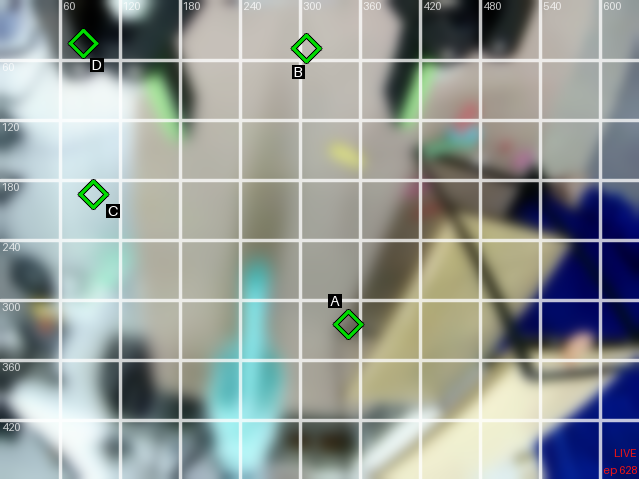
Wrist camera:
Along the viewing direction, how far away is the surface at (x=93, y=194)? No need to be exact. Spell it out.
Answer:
Sixty-eight centimetres
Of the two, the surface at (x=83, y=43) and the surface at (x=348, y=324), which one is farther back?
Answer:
The surface at (x=348, y=324)
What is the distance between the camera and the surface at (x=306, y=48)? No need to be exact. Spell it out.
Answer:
Forty-one centimetres
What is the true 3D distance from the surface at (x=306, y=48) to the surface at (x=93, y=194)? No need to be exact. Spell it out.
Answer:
Fifty-six centimetres
